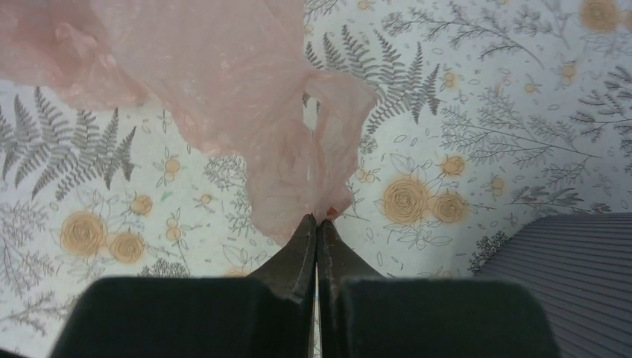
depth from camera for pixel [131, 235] 28.5 centimeters
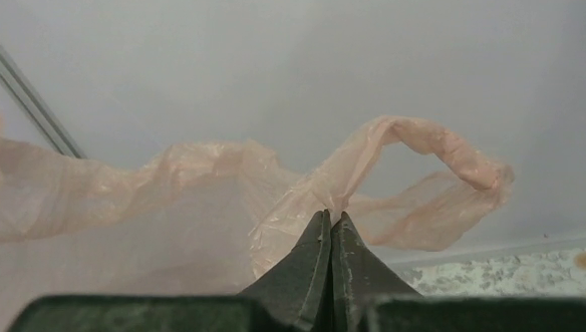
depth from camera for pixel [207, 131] 79.7 centimeters
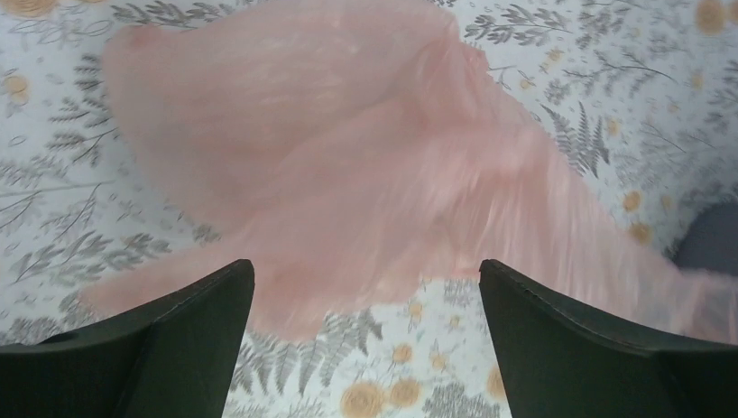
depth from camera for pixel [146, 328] 8.1 centimeters
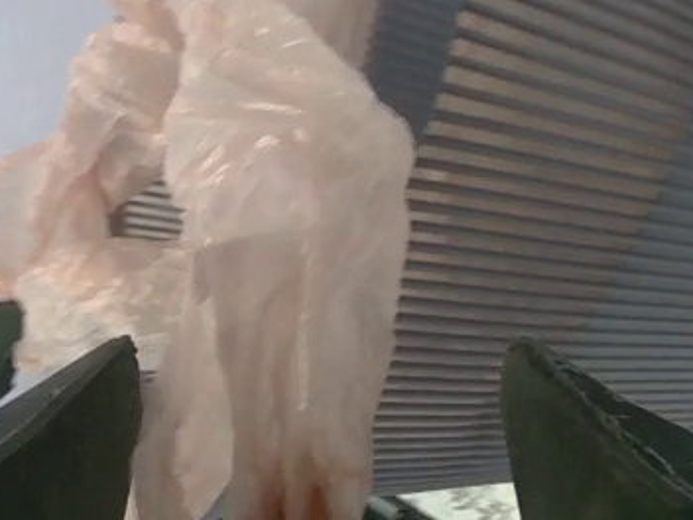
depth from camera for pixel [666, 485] 8.2 centimeters
